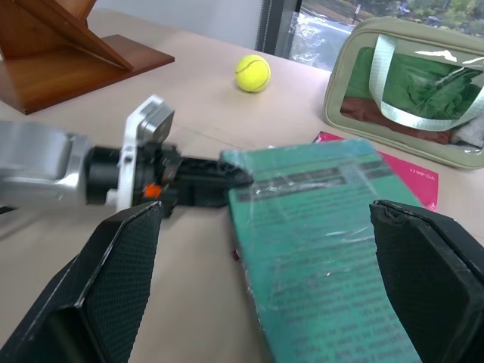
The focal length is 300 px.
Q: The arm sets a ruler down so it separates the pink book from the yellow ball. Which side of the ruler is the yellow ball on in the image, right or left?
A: Left.
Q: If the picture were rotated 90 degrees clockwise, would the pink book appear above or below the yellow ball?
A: Below.
